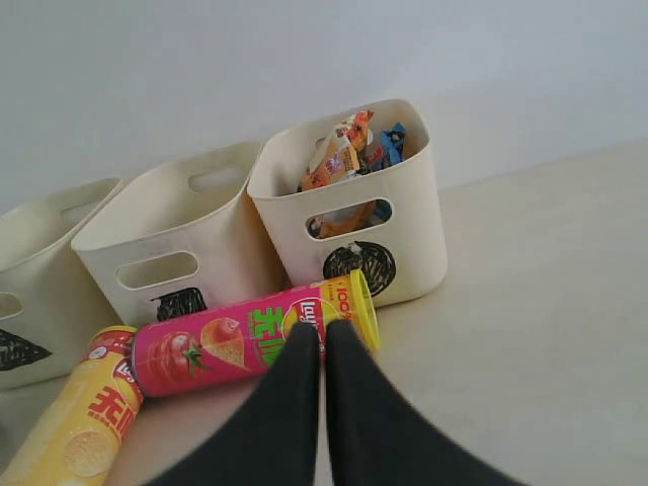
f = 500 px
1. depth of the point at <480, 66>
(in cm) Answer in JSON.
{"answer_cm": 59.7}
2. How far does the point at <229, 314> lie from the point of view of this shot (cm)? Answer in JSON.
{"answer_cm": 43.4}
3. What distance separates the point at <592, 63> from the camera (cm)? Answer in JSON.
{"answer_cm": 59.0}
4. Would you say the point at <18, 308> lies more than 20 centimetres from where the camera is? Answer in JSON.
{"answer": true}
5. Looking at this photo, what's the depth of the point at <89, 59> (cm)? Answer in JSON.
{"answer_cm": 61.3}
